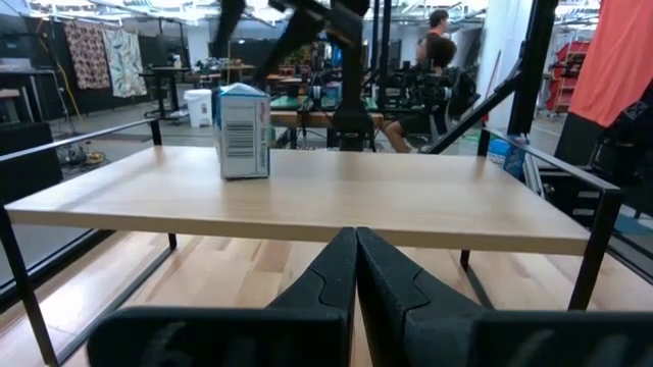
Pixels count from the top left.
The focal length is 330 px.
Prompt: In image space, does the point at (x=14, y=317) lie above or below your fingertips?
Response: below

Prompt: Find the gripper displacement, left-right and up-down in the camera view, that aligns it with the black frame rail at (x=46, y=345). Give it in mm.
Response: 258 mm to the left, then 173 mm down

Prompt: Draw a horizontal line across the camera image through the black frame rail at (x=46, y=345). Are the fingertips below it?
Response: no

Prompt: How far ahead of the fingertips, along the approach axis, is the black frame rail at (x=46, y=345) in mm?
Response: around 124 mm

